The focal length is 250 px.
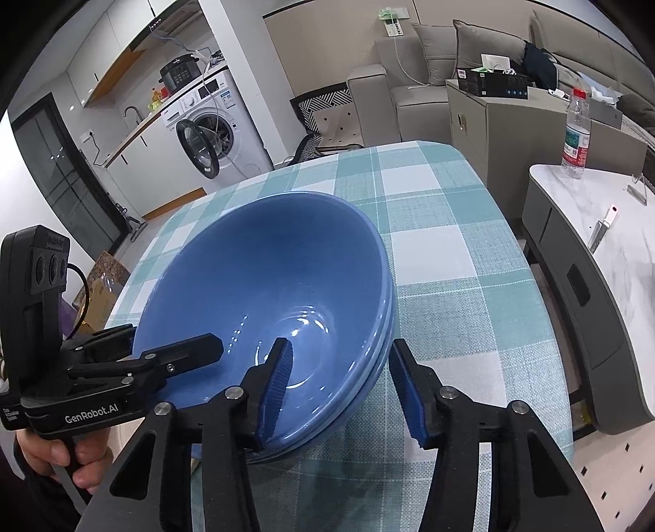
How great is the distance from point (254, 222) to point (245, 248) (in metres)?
0.022

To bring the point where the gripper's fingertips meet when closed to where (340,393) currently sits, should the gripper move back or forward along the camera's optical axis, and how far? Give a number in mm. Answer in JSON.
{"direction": "back", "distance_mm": 49}

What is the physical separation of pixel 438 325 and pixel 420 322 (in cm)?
1.6

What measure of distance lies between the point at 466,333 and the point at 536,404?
84 mm

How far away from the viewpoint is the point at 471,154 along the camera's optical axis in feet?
2.113

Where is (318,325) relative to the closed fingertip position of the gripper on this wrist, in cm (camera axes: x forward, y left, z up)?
(5.5, 1.6, 0.6)

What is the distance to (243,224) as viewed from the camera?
0.598 feet

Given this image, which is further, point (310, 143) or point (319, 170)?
point (310, 143)

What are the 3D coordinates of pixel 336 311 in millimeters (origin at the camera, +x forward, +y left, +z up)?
(174, 2, -19)

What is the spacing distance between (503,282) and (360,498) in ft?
0.687

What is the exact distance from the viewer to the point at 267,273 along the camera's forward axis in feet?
0.646

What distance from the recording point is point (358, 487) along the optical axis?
5.10 inches

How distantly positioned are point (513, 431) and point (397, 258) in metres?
0.205

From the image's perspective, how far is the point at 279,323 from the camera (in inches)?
7.72

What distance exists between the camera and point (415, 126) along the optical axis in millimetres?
979

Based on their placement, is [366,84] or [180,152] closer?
[366,84]

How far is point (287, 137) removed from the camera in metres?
1.450

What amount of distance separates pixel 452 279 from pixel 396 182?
7.23 inches

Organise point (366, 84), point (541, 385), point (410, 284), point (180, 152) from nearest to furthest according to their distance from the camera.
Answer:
point (541, 385) < point (410, 284) < point (366, 84) < point (180, 152)

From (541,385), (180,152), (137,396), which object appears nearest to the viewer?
(137,396)

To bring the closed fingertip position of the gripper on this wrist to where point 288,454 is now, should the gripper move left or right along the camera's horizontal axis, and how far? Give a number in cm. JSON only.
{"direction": "left", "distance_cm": 2.1}

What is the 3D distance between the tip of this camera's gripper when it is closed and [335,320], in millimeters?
46

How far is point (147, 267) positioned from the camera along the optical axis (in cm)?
41.6

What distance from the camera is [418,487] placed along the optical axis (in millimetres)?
119

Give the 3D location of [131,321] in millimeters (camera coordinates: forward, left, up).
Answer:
(321, 361, -66)

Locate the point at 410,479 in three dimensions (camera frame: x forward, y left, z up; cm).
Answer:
(12.5, -4.8, -13.0)

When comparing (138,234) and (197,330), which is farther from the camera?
(138,234)
